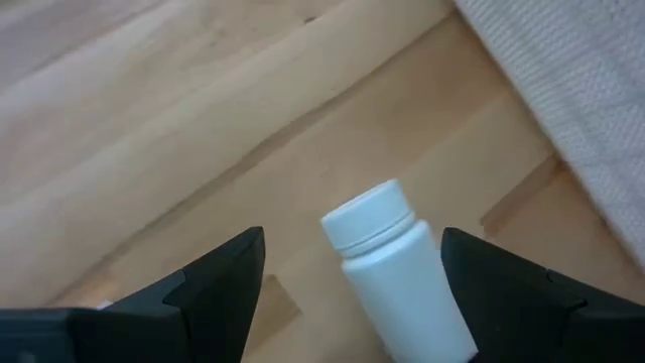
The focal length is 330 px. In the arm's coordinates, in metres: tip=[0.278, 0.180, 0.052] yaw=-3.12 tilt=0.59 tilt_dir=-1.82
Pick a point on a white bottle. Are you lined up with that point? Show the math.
White bottle: pixel (397, 277)
Spot straight below the gripper: (330, 246)
Error right in the image ≈ 0.020 m
Error up in the image ≈ -0.012 m
Image right, in the arm's axes = (cos(yaw), sin(yaw)) = (cos(-3.12), sin(-3.12)) = (-1.000, -0.022)
Image up, in the arm's axes = (-sin(yaw), cos(yaw)) = (0.022, -1.000)
Move = error right × image right + error up × image up = 0.020 × (-1.000, -0.022) + (-0.012) × (0.022, -1.000) = (-0.020, 0.012) m
New position = tip + move = (0.278, 0.180) + (-0.020, 0.012) = (0.258, 0.192) m
Distance to move = √((-0.020)² + 0.012²) = 0.023 m
Lined up (within 0.02 m)? 0.023 ≥ 0.02, so no
